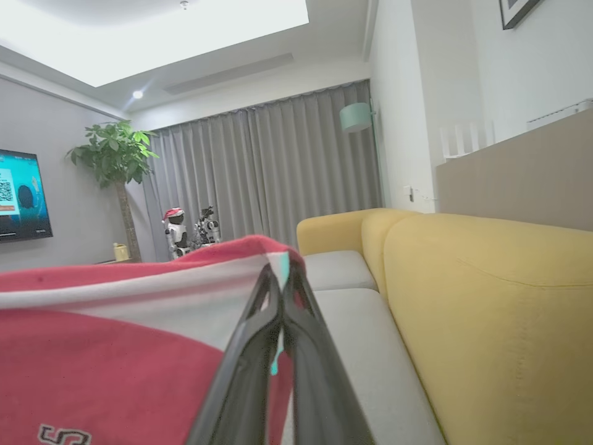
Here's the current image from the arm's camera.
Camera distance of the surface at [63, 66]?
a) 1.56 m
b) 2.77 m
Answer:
b)
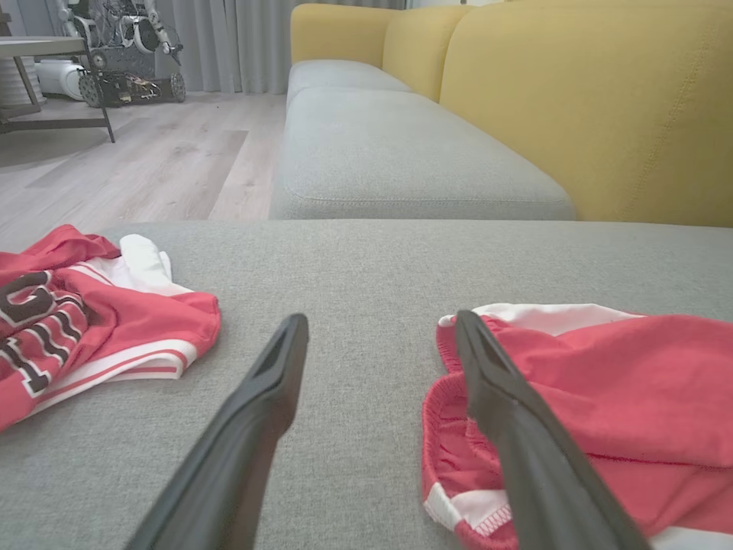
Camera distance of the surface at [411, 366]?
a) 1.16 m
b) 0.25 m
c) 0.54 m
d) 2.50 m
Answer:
b)
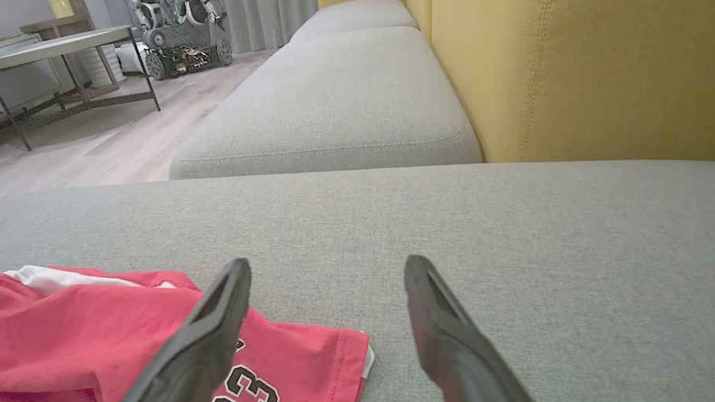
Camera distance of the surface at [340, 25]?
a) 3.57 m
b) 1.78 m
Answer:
b)
